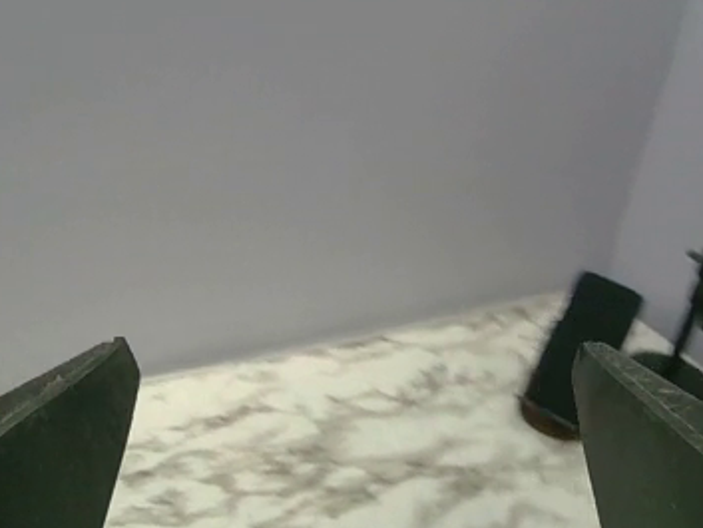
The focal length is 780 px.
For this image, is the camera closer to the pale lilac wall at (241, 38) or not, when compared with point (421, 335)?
yep
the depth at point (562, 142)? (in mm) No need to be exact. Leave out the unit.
937
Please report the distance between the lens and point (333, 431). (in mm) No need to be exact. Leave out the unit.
764
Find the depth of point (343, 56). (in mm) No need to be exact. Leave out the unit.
739
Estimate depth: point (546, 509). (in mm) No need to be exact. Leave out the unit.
700
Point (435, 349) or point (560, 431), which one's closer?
point (560, 431)
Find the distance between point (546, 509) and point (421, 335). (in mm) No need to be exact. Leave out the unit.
284
